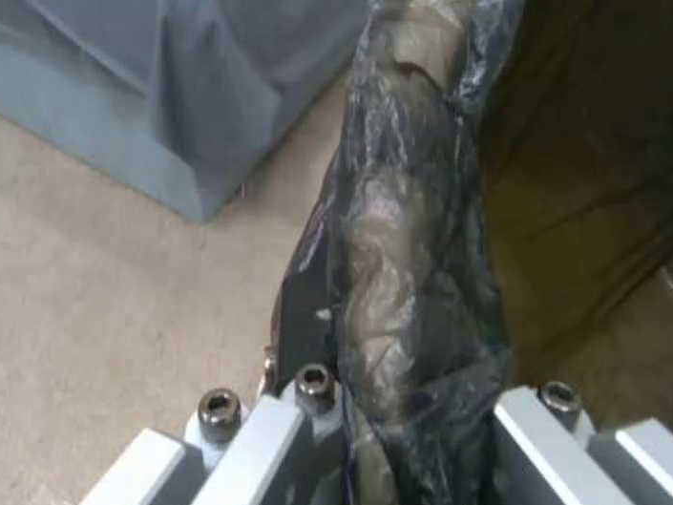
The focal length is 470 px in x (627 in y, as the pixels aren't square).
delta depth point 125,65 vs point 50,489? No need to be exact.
~0.08 m
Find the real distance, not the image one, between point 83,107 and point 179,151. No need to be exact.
~0.24 m
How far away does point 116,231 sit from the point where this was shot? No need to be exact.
~0.68 m
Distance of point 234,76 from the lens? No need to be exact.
~0.54 m
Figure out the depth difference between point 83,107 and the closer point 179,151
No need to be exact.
~0.12 m
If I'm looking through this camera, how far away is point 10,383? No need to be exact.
~0.53 m
